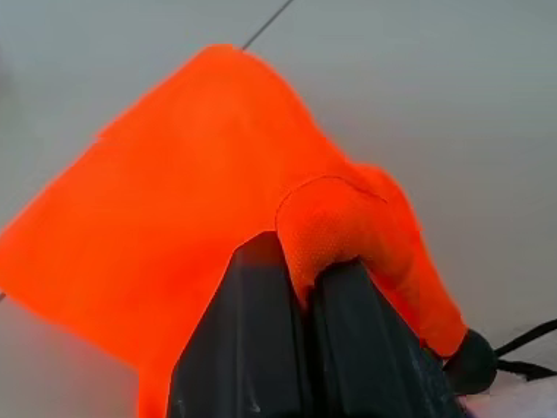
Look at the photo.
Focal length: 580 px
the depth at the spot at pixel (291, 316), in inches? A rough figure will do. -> 3
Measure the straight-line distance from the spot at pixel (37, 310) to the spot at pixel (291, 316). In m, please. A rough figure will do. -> 0.16
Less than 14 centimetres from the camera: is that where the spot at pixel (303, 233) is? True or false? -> True
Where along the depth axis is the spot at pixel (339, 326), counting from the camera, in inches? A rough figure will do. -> 3
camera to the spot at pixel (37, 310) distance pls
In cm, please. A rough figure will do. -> 20
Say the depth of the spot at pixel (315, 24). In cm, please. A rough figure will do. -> 34
